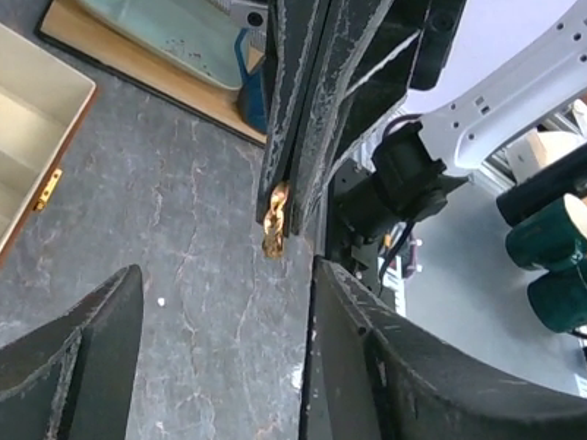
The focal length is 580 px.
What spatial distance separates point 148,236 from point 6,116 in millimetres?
153

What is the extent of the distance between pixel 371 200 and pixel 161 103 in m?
0.248

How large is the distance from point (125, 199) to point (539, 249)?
0.630 meters

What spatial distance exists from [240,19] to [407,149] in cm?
40.4

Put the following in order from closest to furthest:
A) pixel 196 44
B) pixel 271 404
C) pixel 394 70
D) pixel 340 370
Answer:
pixel 340 370 < pixel 394 70 < pixel 271 404 < pixel 196 44

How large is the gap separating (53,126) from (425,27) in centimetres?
37.5

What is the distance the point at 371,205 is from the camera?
2.097ft

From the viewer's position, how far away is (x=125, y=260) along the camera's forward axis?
46.1 centimetres

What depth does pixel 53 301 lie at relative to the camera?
0.403 m

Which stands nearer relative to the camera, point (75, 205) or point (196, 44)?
point (75, 205)

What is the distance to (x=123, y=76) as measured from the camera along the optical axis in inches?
22.12

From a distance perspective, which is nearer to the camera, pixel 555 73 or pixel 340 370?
pixel 340 370

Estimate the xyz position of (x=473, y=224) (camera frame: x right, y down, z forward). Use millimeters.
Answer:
(267, 6, 892)

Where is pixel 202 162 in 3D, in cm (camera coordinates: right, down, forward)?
(-9.3, -5.8, 57.9)

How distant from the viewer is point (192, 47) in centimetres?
61.8

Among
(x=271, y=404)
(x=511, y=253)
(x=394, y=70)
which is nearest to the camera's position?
(x=394, y=70)

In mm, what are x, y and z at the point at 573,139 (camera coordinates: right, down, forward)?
(570, -167, 1232)

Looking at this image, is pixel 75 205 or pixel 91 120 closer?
pixel 75 205

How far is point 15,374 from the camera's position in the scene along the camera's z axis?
0.245 ft

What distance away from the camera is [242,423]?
0.458 m

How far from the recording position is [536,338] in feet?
2.744

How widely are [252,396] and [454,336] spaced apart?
1.052ft

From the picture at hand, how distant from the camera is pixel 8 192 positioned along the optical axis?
40.9 cm
